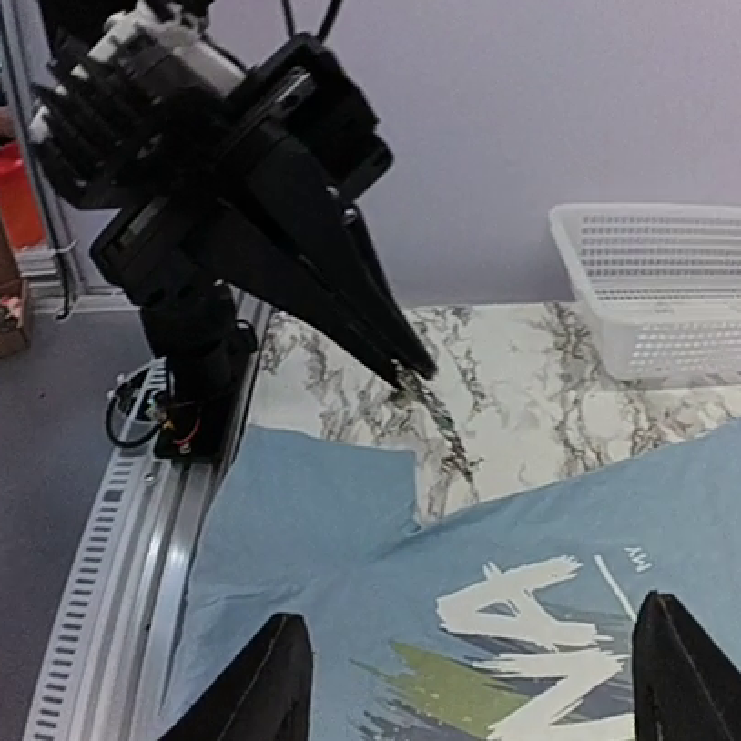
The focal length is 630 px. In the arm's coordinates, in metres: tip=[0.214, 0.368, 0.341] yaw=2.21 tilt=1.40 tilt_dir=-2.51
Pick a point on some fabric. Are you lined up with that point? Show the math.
Fabric: pixel (470, 638)
Spot straight below the gripper: below the picture
Error right in the picture ≈ 0.028 m
Error up in the picture ≈ 0.160 m
Picture right, in the arm's axes = (cos(yaw), sin(yaw)) = (cos(2.21), sin(2.21)) = (-0.597, 0.803)
Picture up, in the arm's axes = (-sin(yaw), cos(yaw)) = (-0.803, -0.597)
Move = error right × picture right + error up × picture up = 0.028 × (-0.597, 0.803) + 0.160 × (-0.803, -0.597) = (-0.145, -0.073) m
Goal = tip + move = (0.214, 0.368) + (-0.145, -0.073) = (0.069, 0.295) m
Distance to move = √((-0.145)² + (-0.073)²) = 0.162 m
Lined up (within 0.02 m)? 0.162 ≥ 0.02, so no
